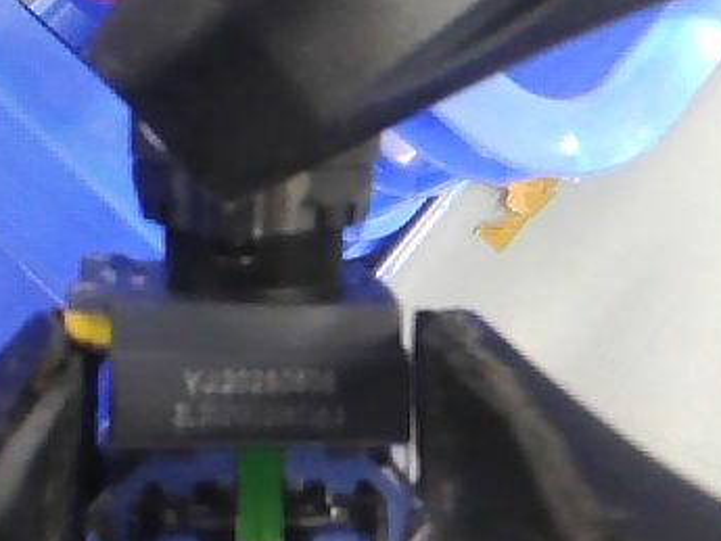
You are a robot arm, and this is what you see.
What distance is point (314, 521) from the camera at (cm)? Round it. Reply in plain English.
From the lens, point (314, 521) is about 11 cm away.

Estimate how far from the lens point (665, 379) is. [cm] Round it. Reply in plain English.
Point (665, 379) appears at a camera distance of 121 cm.

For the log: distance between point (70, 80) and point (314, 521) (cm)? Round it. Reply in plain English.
The distance separating point (70, 80) and point (314, 521) is roughly 9 cm.

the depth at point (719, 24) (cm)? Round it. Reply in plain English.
The distance from the camera to point (719, 24) is 21 cm.

